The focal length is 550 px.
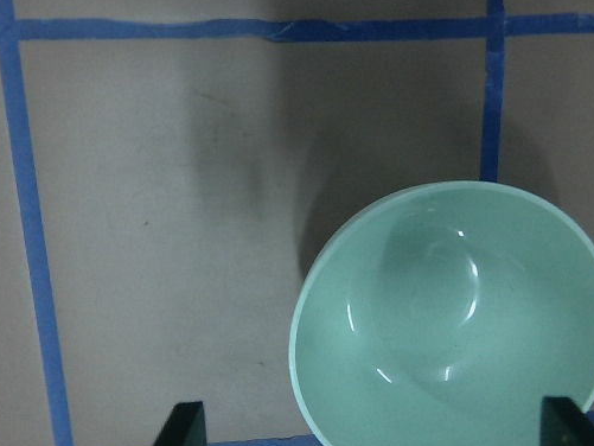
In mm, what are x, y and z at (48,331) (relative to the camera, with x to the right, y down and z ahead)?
(-129, 56, 293)

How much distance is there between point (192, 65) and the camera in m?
0.263

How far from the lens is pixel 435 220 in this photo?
27.8cm

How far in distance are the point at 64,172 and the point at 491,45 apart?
0.219m

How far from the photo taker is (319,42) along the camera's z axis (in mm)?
264

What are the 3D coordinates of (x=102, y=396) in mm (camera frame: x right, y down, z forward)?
(-105, 94, 304)

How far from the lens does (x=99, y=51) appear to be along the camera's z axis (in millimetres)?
259

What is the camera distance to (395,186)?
0.286m

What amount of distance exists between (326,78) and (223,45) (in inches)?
2.03

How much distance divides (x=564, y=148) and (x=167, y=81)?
207 millimetres

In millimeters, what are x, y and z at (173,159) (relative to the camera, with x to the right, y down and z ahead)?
(-61, -31, 274)

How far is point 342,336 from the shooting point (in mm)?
291

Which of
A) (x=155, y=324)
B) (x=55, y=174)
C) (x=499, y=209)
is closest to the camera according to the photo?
(x=499, y=209)

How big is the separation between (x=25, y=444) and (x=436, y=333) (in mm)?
233

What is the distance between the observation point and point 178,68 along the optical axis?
0.263 meters

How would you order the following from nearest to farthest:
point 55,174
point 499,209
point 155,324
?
point 499,209 → point 55,174 → point 155,324

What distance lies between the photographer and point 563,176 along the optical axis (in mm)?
290

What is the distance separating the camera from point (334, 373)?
279 mm

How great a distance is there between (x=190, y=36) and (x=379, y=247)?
139 mm

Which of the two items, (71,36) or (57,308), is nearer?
(71,36)

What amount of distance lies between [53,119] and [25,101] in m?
0.014

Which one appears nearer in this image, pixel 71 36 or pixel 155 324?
pixel 71 36

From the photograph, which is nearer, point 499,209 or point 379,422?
point 499,209
